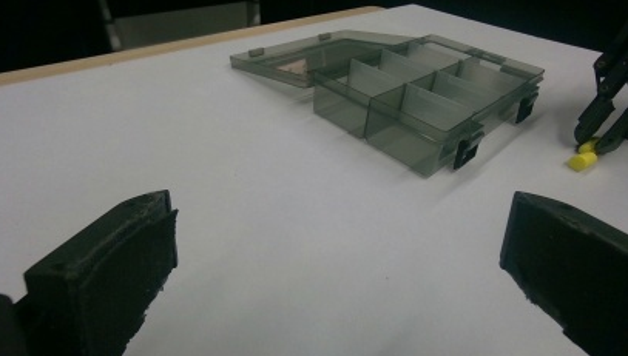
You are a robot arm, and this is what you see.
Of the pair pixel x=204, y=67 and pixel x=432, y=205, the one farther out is pixel x=204, y=67.
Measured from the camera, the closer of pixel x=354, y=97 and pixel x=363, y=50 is pixel x=354, y=97.
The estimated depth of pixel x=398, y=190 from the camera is 24.3 cm.
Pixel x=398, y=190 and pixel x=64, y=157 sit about 25.0 cm from each other.
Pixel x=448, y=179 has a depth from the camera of 25.6 cm.
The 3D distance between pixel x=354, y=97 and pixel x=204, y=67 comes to 20.5 cm.
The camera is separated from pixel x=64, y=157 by 24.7 cm.
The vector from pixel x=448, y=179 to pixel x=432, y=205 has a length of 3.5 cm.
